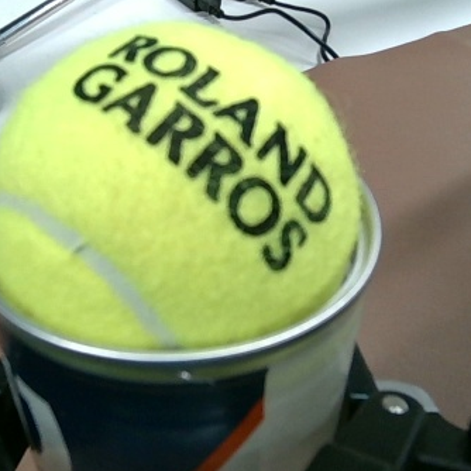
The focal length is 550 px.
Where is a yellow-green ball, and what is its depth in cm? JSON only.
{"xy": [171, 206], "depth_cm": 7.8}
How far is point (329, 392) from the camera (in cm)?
10.3
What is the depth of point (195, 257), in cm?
7.9
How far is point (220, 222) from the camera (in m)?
0.079
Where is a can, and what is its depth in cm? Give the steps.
Position in the image: (243, 413)
Opposite edges: (9, 376), (355, 332)
Size in pixels = √((355 − 9)² + (376 − 332)²) = 349 px
Physical size ≈ 6.2 cm
Distance = focal length × physical size ÷ size in pixels = 550 × 6.2 ÷ 349 = 9.8 cm
